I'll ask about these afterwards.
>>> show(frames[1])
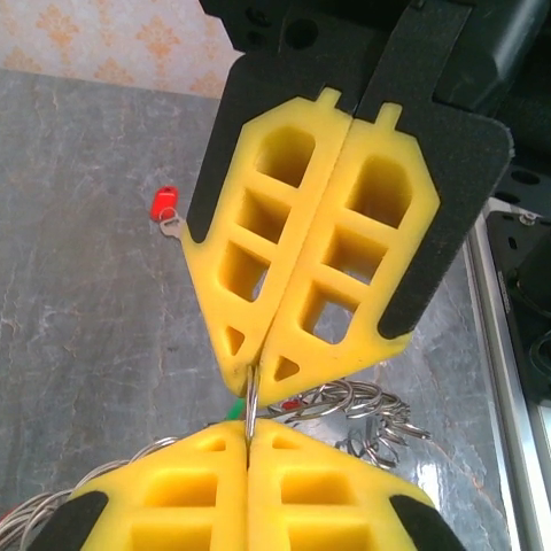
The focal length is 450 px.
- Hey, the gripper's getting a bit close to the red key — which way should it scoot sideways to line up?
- Left
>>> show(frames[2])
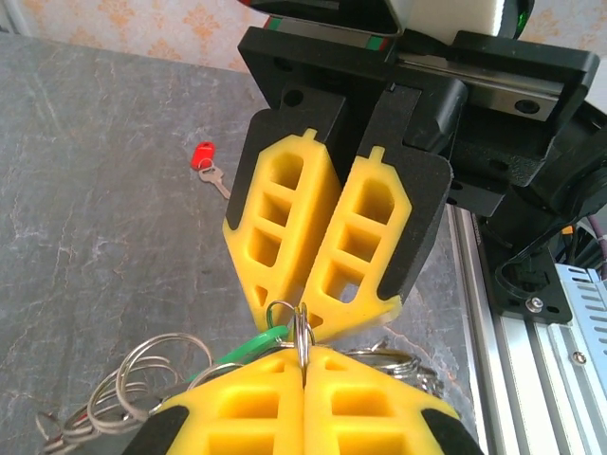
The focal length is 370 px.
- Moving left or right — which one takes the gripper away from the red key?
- Right
